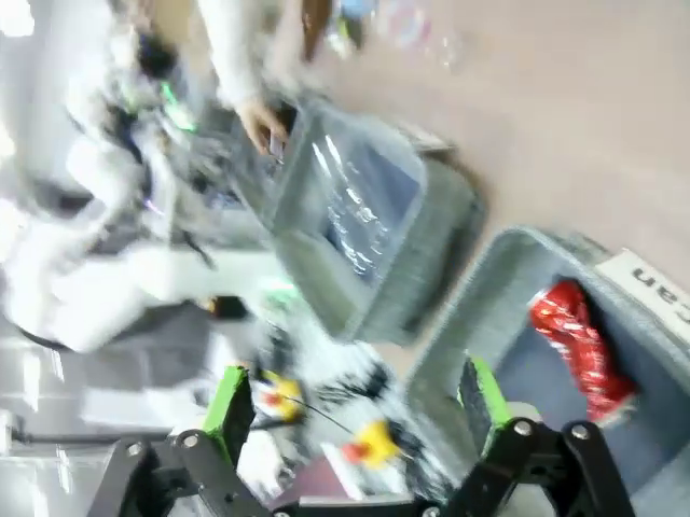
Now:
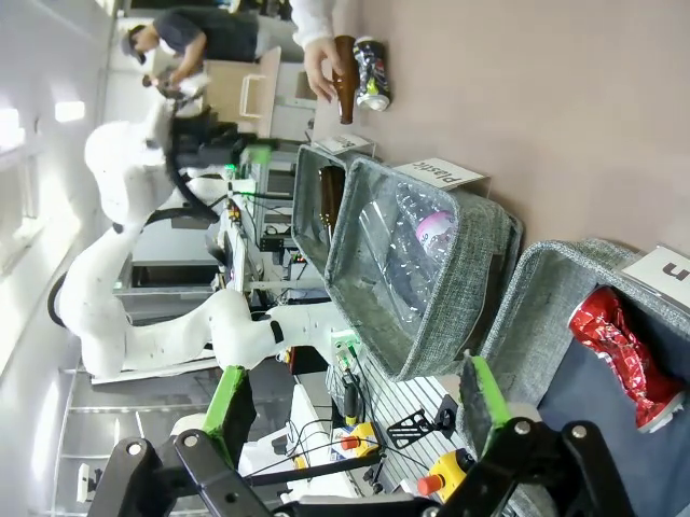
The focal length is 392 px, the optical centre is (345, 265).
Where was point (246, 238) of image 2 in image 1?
[177, 176]
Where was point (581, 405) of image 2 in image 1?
[527, 390]
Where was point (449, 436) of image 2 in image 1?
[378, 404]
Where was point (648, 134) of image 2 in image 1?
[634, 138]
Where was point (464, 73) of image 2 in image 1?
[447, 41]
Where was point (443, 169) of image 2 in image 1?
[410, 131]
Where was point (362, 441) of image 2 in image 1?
[288, 399]
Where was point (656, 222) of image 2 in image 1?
[627, 224]
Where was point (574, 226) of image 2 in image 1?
[541, 213]
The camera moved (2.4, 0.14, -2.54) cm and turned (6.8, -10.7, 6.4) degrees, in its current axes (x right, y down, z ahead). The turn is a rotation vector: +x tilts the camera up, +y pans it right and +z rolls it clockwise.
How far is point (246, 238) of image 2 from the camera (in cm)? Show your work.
Match in image 1: (177, 176)
Lens distortion: too large to triangulate
Depth: about 240.5 cm
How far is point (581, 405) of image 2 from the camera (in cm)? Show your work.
Match in image 1: (527, 390)
Lens distortion: too large to triangulate
Depth: about 31.4 cm
